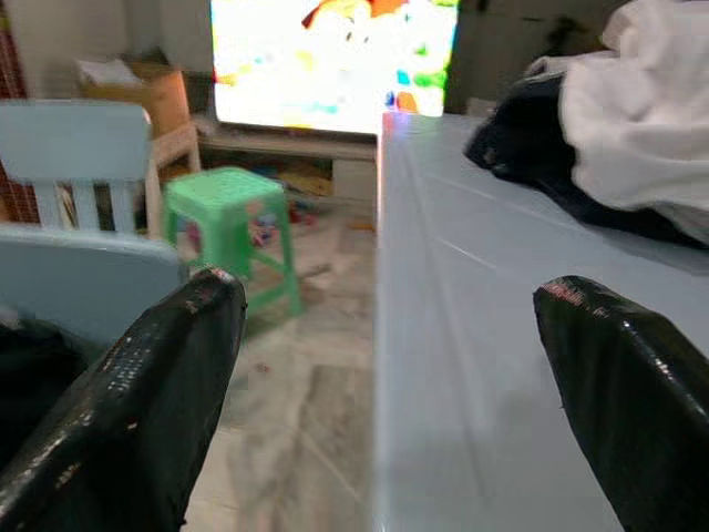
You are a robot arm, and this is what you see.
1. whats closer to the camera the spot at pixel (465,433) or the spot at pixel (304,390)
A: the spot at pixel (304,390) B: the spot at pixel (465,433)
B
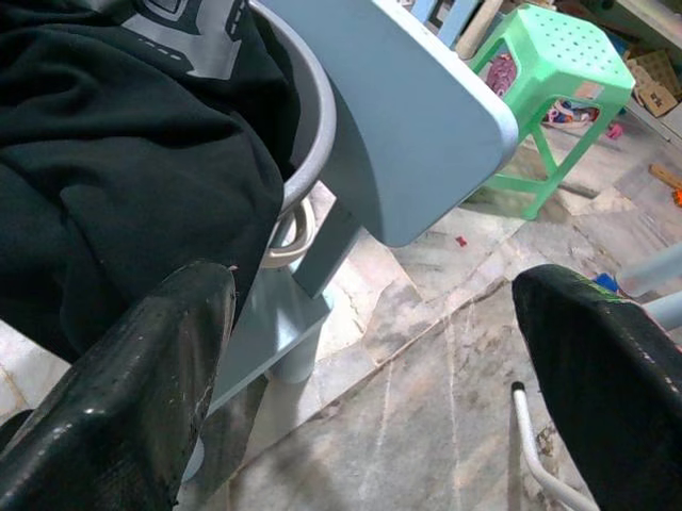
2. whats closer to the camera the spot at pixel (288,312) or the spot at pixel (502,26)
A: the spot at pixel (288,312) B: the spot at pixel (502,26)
A
